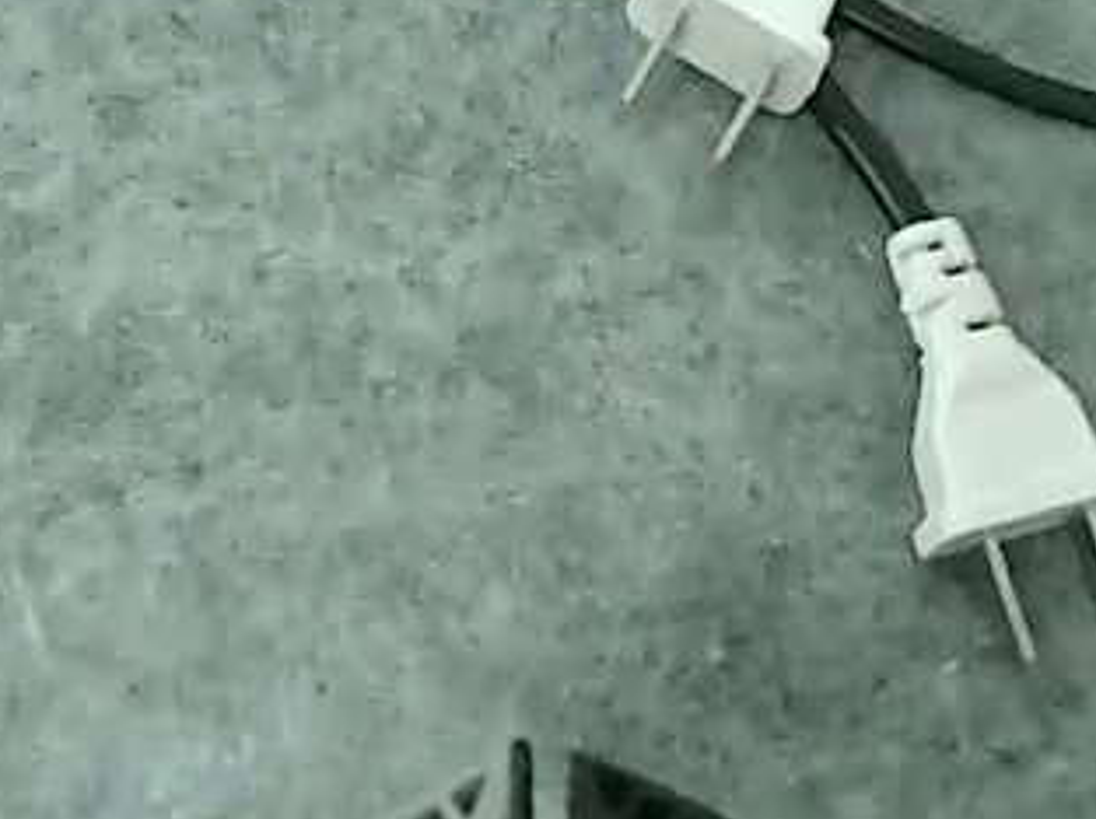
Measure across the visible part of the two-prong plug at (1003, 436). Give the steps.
Physical size ≈ 2.0 cm
Opposite edges: (916, 445), (1094, 428)
Size in pixels = √((1094 - 916)² + (445 - 428)²) = 179 px
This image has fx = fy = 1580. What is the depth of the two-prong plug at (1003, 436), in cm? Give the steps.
Depth = focal length · physical size / size in pixels = 1580 · 2.0 / 179 = 17.7 cm
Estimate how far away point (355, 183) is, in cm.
19.1
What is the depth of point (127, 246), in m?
0.186
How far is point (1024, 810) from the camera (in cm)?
17.9
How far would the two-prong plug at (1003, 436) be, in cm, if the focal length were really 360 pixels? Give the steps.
Depth = focal length · physical size / size in pixels = 360 · 2.0 / 179 = 4.0 cm
